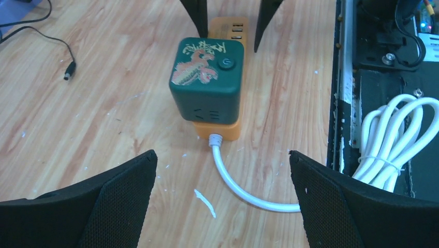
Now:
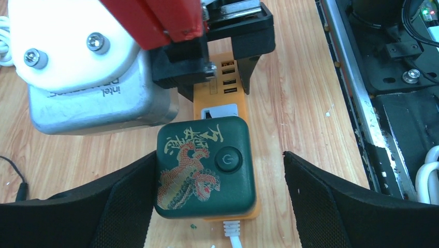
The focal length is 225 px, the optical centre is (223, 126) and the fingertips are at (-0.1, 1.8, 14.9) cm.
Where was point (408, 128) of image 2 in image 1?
[373, 97]
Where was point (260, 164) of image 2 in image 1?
[253, 91]
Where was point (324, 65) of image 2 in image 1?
[326, 39]
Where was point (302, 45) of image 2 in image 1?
[314, 22]
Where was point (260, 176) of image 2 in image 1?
[249, 99]
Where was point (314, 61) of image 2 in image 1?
[319, 35]
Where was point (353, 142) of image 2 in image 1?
[328, 95]
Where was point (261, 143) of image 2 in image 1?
[258, 79]
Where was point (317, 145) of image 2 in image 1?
[300, 90]
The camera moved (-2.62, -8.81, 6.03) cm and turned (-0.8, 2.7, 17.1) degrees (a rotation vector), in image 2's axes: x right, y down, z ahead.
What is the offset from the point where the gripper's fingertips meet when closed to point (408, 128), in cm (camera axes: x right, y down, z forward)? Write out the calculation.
Same point in image 1: (373, 97)
Lens distortion: small
Corrected for the turn = (373, 97) rotated by (0.8, -2.7, -17.1) degrees = (344, 54)
Parallax in y = 54 - 128 = -74 px
Pixels from centre = 54 - 126 = -72 px
Depth = (focal length · move down - pixels from centre · move ahead) / parallax = (225 · (-8.81) - (-72) · 6.03) / (-74) = (-1982.25 - (-434.16)) / (-74) = -1548.09 / (-74) = 20.9 cm
Right of the camera ≈ 17.5 cm
Down from the camera ≈ 0.3 cm
Offset = (right, down, depth) - fingertips = (17.5, 0.3, 20.9) - (-0.1, 1.8, 14.9) = (17.6, -1.5, 6.0) cm
Between the fingers? no
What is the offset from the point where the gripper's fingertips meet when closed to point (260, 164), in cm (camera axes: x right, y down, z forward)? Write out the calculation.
Same point in image 1: (253, 91)
Lens distortion: small
Corrected for the turn = (253, 91) rotated by (0.8, -2.7, -17.1) degrees = (230, 82)
Parallax in y = 82 - 164 = -82 px
Pixels from centre = 82 - 126 = -44 px
Depth = (focal length · move down - pixels from centre · move ahead) / parallax = (225 · (-8.81) - (-44) · 6.03) / (-82) = (-1982.25 - (-265.32)) / (-82) = -1716.93 / (-82) = 20.9 cm
Right of the camera = (x - centre x) · depth / focal length = (260 - 223) · 20.9 / 225 = 3.4 cm
Down from the camera = (y - centre y) · depth / focal length = (164 - 126) · 20.9 / 225 = 3.5 cm
Offset = (right, down, depth) - fingertips = (3.4, 3.5, 20.9) - (-0.1, 1.8, 14.9) = (3.5, 1.7, 6.0) cm
Between the fingers? no
